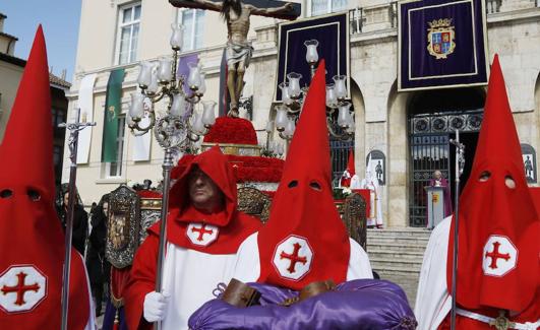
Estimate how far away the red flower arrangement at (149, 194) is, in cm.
433.8
